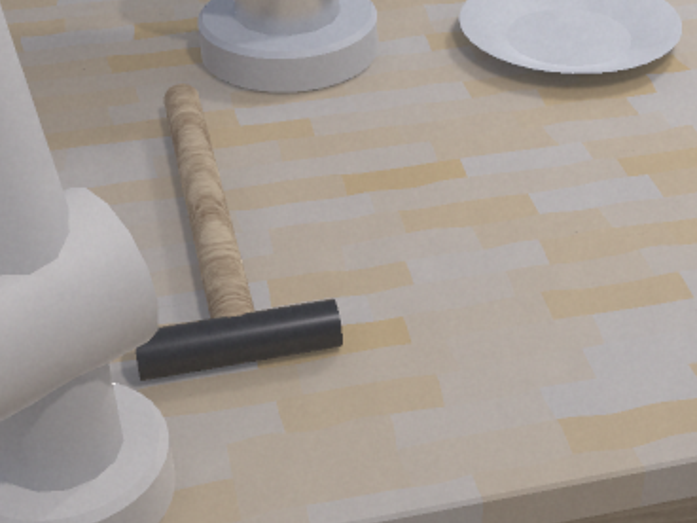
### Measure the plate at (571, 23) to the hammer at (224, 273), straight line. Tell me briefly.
About 42.2 centimeters apart.

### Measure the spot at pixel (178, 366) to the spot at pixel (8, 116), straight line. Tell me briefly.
About 21.5 centimeters apart.

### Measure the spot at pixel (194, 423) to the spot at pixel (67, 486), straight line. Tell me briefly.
About 9.7 centimeters apart.

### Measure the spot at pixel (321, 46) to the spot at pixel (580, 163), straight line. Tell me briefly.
About 20.9 centimeters apart.

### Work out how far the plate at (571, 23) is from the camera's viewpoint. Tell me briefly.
Somewhere near 100.0 centimeters.

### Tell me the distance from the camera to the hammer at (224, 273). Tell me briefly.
Looks like 71.9 centimeters.

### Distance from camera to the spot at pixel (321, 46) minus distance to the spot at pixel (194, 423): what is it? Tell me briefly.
About 25.3 centimeters further away.

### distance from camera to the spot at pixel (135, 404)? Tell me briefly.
I'd estimate 62.3 centimeters.

